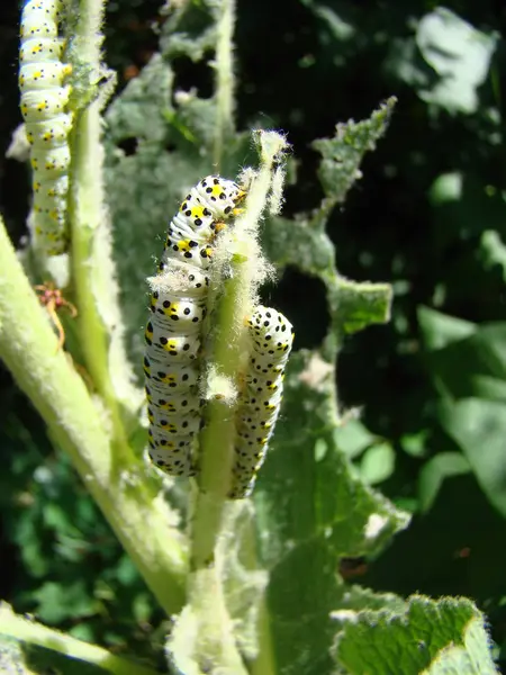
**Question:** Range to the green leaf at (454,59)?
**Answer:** It's 41.0 cm away.

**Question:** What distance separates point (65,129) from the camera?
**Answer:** The depth is 32.4 cm.

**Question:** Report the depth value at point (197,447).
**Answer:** Approximately 30.6 cm.

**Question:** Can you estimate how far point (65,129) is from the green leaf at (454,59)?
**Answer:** Roughly 14.6 cm.

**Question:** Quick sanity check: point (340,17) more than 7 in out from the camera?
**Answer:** Yes

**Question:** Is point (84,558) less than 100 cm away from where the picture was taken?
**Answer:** Yes

